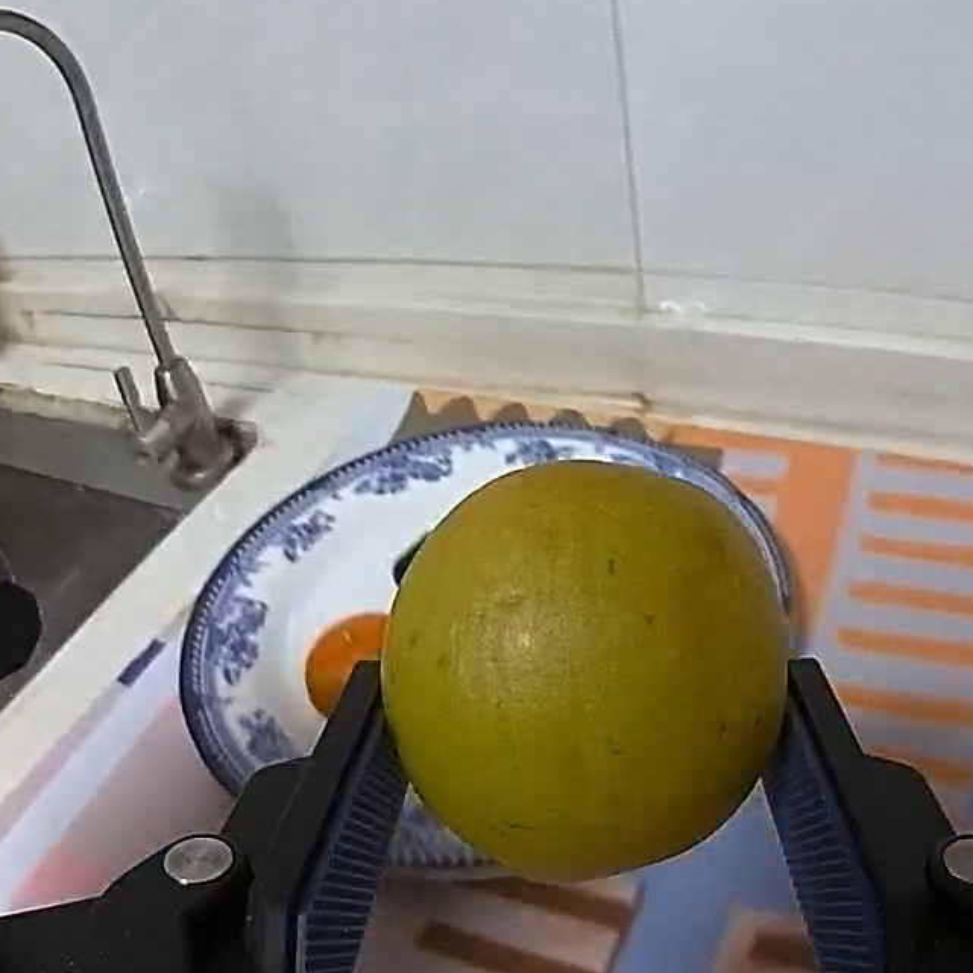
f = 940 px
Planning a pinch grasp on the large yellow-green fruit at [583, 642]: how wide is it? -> That'd be about 4.4 centimeters.
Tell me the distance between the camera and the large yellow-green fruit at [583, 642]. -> Around 9.0 centimeters.
